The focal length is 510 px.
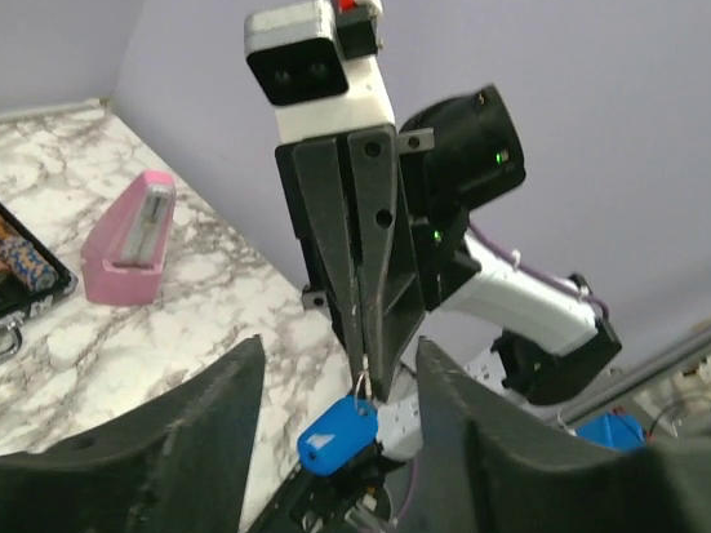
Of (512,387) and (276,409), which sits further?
(276,409)

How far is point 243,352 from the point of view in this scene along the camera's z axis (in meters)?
0.13

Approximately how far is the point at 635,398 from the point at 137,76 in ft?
3.54

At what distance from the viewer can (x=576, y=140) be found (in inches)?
28.29

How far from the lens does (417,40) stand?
754 millimetres

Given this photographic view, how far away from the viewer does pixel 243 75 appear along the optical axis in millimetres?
894

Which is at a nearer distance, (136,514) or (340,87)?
(136,514)

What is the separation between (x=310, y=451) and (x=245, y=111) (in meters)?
0.81

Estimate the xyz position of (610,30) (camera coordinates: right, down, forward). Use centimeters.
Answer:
(32.9, -30.4, 65.5)

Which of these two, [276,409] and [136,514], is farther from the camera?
[276,409]

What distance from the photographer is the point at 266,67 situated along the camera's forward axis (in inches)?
9.31

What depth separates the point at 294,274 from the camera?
1007mm

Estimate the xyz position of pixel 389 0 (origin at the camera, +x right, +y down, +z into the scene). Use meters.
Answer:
(0.049, -0.388, 0.750)

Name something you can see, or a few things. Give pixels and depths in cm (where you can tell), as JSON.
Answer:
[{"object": "blue key", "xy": [338, 440], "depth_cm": 21.0}, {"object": "keyring", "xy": [360, 385]}]

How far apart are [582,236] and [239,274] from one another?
576 millimetres

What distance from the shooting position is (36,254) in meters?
0.65

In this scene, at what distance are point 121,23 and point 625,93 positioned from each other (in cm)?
83.2

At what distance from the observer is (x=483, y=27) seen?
71.3 cm
